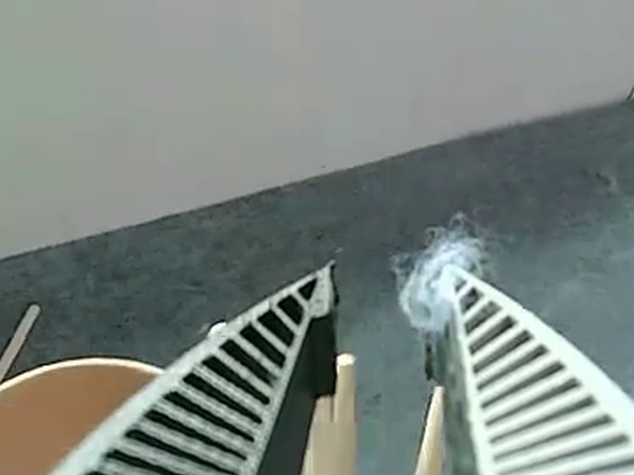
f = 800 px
Input: Work out how far the point at (225, 449) is from the camera's viewpoint.
[A] 6.4 centimetres
[B] 14.7 centimetres
[C] 9.7 centimetres
[D] 4.2 centimetres
Output: C
Input: From the camera's point of view, which is nearer: the point at (175, 322) or the point at (348, 154)?
[A] the point at (348, 154)
[B] the point at (175, 322)
Output: B
Input: How far off is the point at (285, 124) from whoever took this picture?
[A] 48.9 centimetres
[B] 87.6 centimetres
[C] 281.8 centimetres
[D] 157.2 centimetres
Output: A
